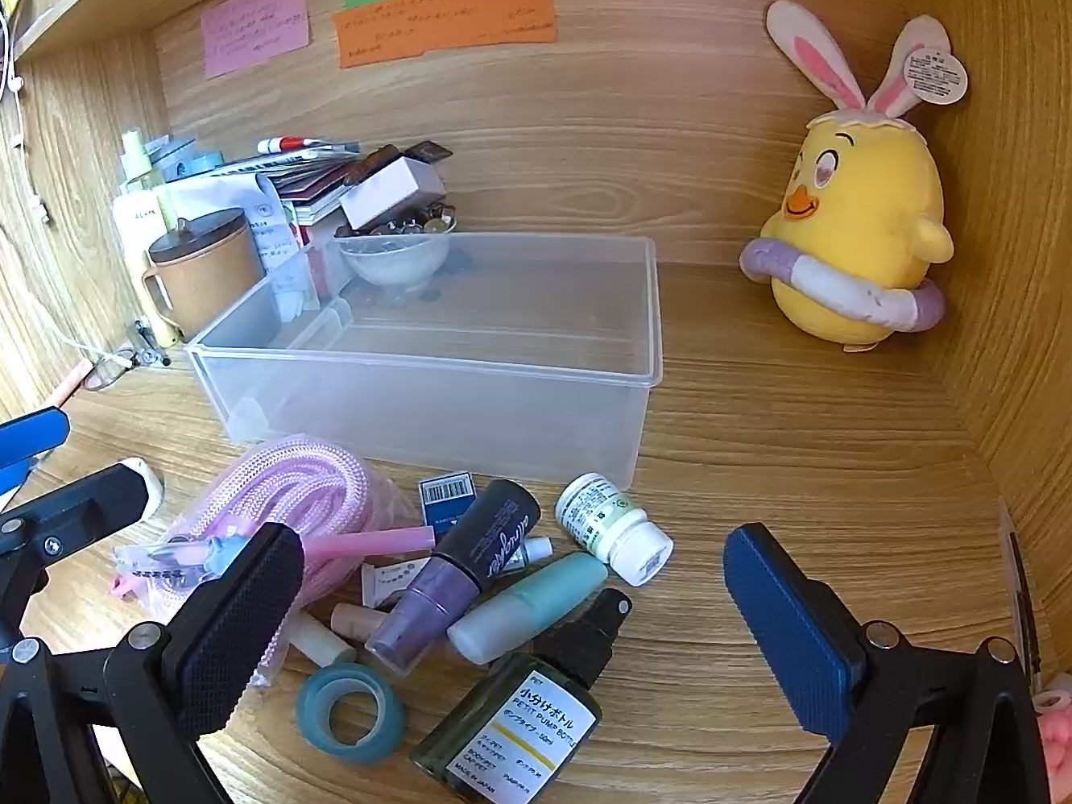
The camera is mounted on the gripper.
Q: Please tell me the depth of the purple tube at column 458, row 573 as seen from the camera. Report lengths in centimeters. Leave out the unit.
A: 17
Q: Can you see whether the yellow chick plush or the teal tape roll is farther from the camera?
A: yellow chick plush
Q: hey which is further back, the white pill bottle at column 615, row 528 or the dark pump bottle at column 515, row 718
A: white pill bottle
